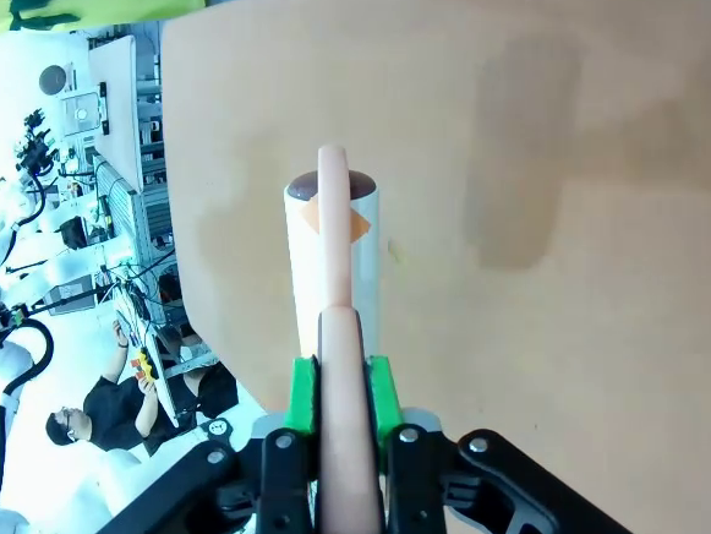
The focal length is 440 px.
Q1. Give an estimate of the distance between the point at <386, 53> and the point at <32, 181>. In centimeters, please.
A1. 172.8 centimeters.

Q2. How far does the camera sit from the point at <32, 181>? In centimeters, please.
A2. 142.0 centimeters.

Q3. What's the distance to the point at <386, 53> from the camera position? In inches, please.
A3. 12.1 inches.

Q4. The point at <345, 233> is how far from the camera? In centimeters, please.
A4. 18.3 centimeters.

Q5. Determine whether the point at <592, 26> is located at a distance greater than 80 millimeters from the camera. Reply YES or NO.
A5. YES.

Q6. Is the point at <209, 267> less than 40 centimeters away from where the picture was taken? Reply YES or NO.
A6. NO.

